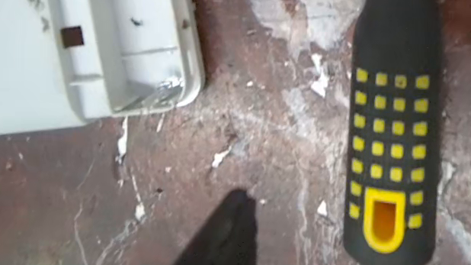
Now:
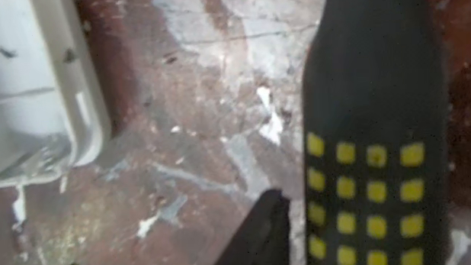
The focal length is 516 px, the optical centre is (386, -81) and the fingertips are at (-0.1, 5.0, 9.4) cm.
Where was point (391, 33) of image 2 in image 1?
[413, 8]
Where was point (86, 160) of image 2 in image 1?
[186, 102]
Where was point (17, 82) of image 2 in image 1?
[139, 43]
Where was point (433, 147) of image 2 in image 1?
[435, 81]
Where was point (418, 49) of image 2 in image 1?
[429, 19]
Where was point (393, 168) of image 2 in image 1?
[410, 90]
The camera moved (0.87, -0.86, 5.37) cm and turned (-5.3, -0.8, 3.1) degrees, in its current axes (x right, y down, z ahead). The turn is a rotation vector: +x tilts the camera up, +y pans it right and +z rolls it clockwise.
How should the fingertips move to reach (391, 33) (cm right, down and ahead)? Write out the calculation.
In image 1: (413, 8)
Lens distortion: small
With the camera's turn undone = (413, 8) rotated by (5.3, 0.8, -3.1) degrees = (423, -42)
Shift in y = -42 - 33 = -75 px
Pixels from centre = -42 - (-81) = 39 px
Depth = (focal length * move down - pixels from centre * move ahead) / shift = (516 * (-0.86) - 39 * 5.37) / (-75) = (-443.76 - 209.43) / (-75) = -653.19 / (-75) = 8.7 cm
Right of the camera = (x - centre x) * depth / focal length = (391 - 386) * 8.7 / 516 = 0.1 cm
Down from the camera = (y - centre y) * depth / focal length = (33 - (-81)) * 8.7 / 516 = 1.9 cm
From the fingertips = (right, down, depth) - fingertips = (0.1, 1.9, 8.7) - (-0.1, 5.0, 9.4) = (0.2, -3.1, -0.7) cm
Is that point where the fingertips would close? no
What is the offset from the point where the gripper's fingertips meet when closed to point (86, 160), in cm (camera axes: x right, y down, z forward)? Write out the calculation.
In image 1: (186, 102)
Lens distortion: small
With the camera's turn undone = (186, 102) rotated by (5.3, 0.8, -3.1) degrees = (208, 59)
Shift in x = 208 - 86 = 122 px
Pixels from centre = 208 - 386 = -178 px
Depth = (focal length * move right - pixels from centre * move ahead) / shift = (516 * 0.87 - (-178) * 5.37) / 122 = (448.92 - (-955.86)) / 122 = 1404.78 / 122 = 11.5 cm
Right of the camera ≈ -6.7 cm
Down from the camera ≈ 5.0 cm
From the fingertips = (right, down, depth) - fingertips = (-6.7, 5.0, 11.5) - (-0.1, 5.0, 9.4) = (-6.6, 0.0, 2.1) cm
Is that point where the fingertips would close? no
